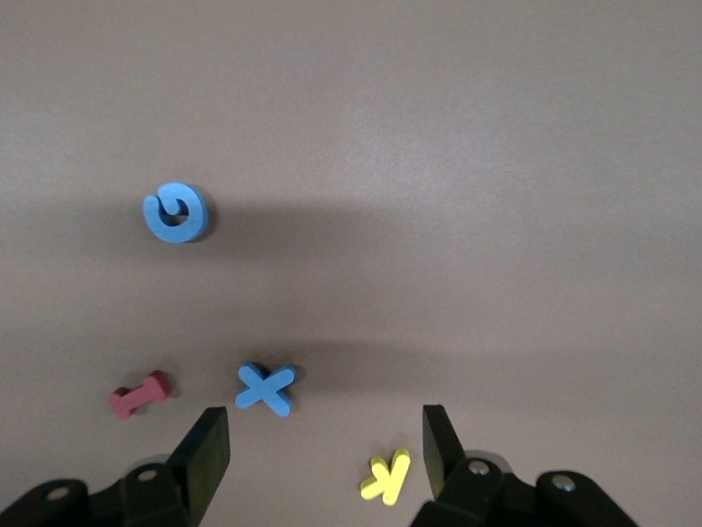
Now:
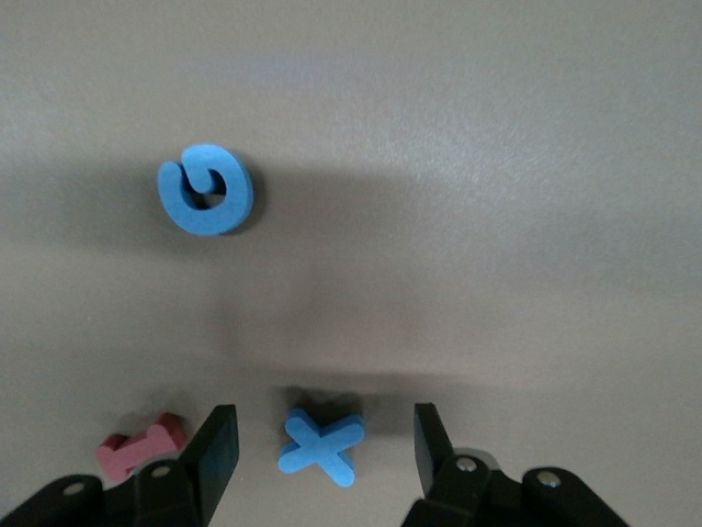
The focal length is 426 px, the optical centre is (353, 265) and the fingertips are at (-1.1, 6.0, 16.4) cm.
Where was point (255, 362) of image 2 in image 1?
[220, 332]
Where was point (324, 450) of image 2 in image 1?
[267, 389]
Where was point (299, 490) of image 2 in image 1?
[252, 421]
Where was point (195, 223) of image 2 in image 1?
[169, 235]
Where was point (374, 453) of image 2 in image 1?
[304, 390]
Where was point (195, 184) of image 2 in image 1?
[168, 209]
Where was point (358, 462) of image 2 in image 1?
[292, 397]
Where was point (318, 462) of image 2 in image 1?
[263, 399]
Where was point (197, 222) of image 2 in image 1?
[171, 234]
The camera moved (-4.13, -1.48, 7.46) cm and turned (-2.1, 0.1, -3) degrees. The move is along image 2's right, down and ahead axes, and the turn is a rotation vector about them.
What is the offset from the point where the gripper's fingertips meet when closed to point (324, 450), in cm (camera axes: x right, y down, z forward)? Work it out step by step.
Same point in image 1: (267, 389)
Lens distortion: small
With the camera's turn undone = (267, 389) rotated by (2.1, -0.1, 3) degrees = (261, 368)
Shift in y = 368 - 450 = -82 px
Pixels from centre = 368 - 265 = 103 px
Depth = (focal length * move down - pixels from centre * move ahead) / shift = (426 * (-1.48) - 103 * 7.46) / (-82) = (-630.48 - 768.38) / (-82) = -1398.86 / (-82) = 17.1 cm
Right of the camera = (x - centre x) * depth / focal length = (324 - 353) * 17.1 / 426 = -1.2 cm
Down from the camera = (y - centre y) * depth / focal length = (450 - 265) * 17.1 / 426 = 7.4 cm
Offset = (right, down, depth) - fingertips = (-1.2, 7.4, 17.1) - (-1.1, 6.0, 16.4) = (-0.1, 1.4, 0.7) cm
Between the fingers? maybe
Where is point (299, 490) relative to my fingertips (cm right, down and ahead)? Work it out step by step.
Same point in image 1: (252, 421)
Lens distortion: small
With the camera's turn undone = (252, 421) rotated by (2.1, -0.1, 3) degrees = (245, 398)
Shift in y = 398 - 490 = -92 px
Pixels from centre = 398 - 265 = 133 px
Depth = (focal length * move down - pixels from centre * move ahead) / shift = (426 * (-1.48) - 133 * 7.46) / (-92) = (-630.48 - 992.18) / (-92) = -1622.66 / (-92) = 17.6 cm
Right of the camera = (x - centre x) * depth / focal length = (299 - 353) * 17.6 / 426 = -2.2 cm
Down from the camera = (y - centre y) * depth / focal length = (490 - 265) * 17.6 / 426 = 9.3 cm
Offset = (right, down, depth) - fingertips = (-2.2, 9.3, 17.6) - (-1.1, 6.0, 16.4) = (-1.1, 3.3, 1.2) cm
Between the fingers? no
